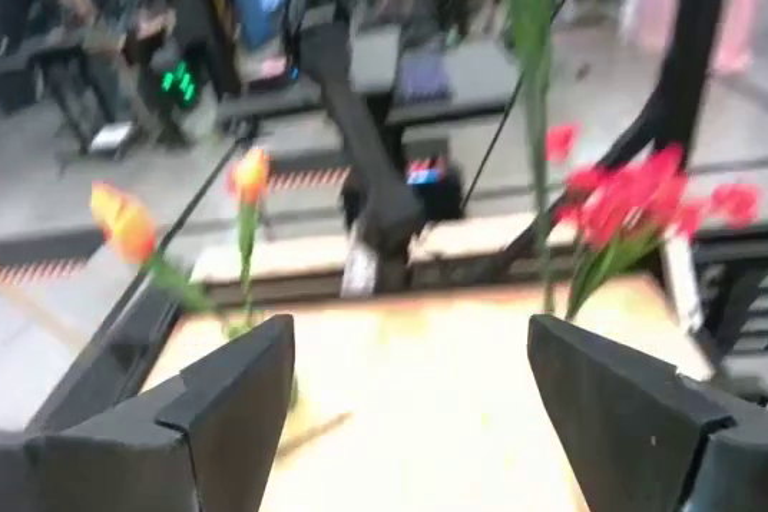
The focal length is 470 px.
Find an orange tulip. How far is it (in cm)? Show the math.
Location: (119, 212)
Edges: (106, 234), (141, 204)
Size in pixels = sqrt((141 - 106)^2 + (234 - 204)^2) = 46 px
Physical size ≈ 3.6 cm
Distance from the camera = focal length * physical size / size in pixels = 470 * 3.6 / 46 = 36.8 cm
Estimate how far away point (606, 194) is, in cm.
35.2
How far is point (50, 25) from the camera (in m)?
3.720
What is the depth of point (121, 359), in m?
0.699
